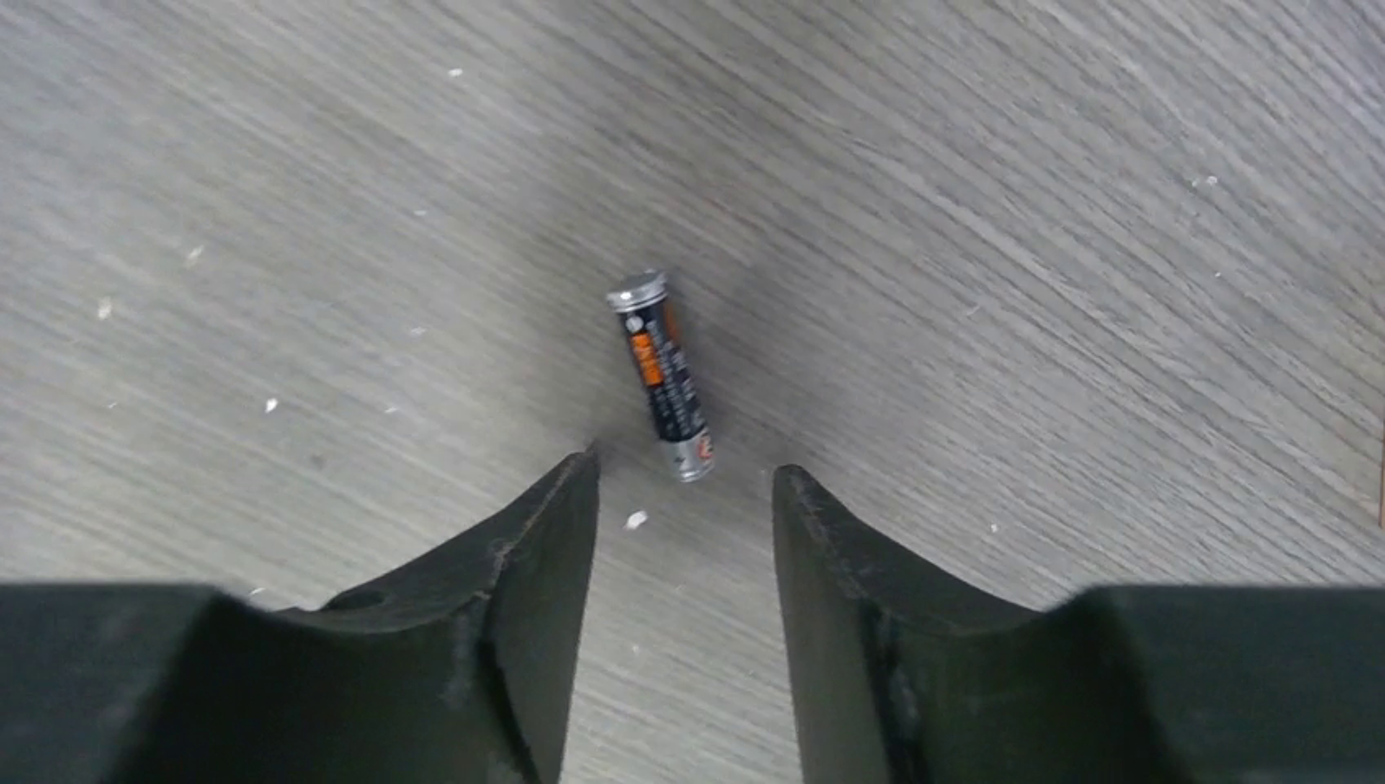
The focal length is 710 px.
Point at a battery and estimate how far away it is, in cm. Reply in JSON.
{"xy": [637, 298], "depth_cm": 13.4}
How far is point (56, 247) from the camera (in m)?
0.133
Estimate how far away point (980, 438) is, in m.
0.154
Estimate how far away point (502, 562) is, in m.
0.087
